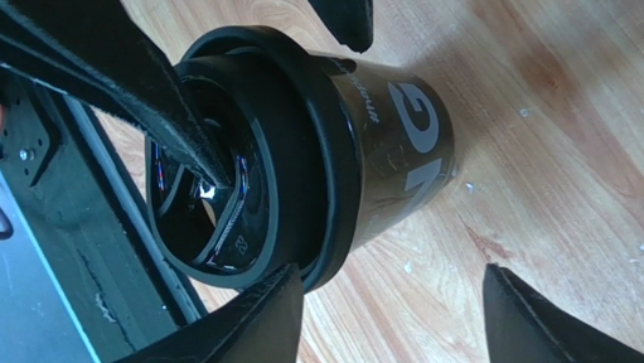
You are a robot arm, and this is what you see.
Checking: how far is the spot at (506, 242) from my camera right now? 22.5cm or so.
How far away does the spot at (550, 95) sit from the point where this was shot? It's about 20.4cm away.
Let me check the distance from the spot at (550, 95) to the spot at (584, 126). Just about 1.8cm.
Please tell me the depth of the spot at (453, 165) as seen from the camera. 22.8cm or so.
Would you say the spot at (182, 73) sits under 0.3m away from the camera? Yes
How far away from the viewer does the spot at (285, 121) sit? 15.2cm from the camera.
